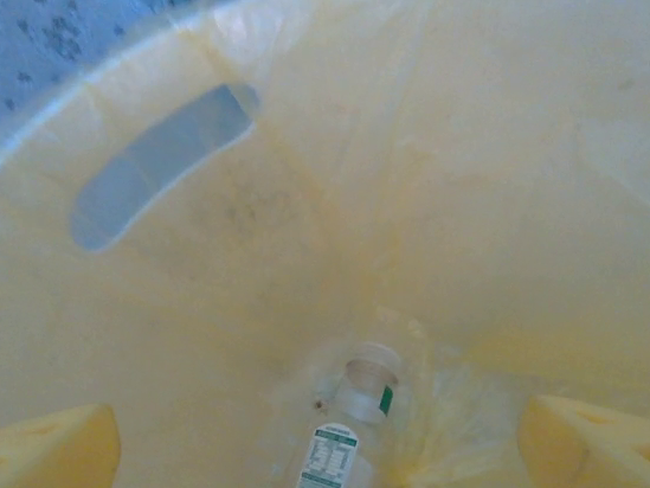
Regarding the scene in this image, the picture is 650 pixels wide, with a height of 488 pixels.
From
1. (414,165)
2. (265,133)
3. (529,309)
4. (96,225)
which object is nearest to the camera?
(96,225)

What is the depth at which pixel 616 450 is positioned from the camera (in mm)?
68

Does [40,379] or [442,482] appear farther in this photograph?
[442,482]

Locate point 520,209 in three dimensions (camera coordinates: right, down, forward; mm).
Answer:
(91, -16, 218)

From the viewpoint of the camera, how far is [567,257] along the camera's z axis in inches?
8.60

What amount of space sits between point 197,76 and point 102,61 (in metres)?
0.030

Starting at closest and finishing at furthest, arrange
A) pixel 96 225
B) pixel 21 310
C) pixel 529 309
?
pixel 21 310 → pixel 96 225 → pixel 529 309

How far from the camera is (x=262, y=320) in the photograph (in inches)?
10.60

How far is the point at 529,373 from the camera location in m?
0.304

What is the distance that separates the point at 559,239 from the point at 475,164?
0.175 ft

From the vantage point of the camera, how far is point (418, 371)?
341 millimetres

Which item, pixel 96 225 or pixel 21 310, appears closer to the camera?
pixel 21 310

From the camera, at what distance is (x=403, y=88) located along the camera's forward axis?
184 millimetres

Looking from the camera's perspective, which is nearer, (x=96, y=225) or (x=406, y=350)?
(x=96, y=225)

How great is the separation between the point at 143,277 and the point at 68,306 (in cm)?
3.7

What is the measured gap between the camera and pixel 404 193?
23.3 centimetres

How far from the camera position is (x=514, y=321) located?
280 millimetres

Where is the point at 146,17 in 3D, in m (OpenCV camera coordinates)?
(-0.210, -0.267, 0.535)

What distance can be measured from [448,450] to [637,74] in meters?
0.261

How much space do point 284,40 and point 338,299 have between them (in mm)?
177

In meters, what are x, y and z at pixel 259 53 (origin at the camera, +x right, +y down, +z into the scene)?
(-0.023, -0.067, 0.162)

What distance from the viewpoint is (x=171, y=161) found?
0.556 ft

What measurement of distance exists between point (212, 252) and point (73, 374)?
8.0cm
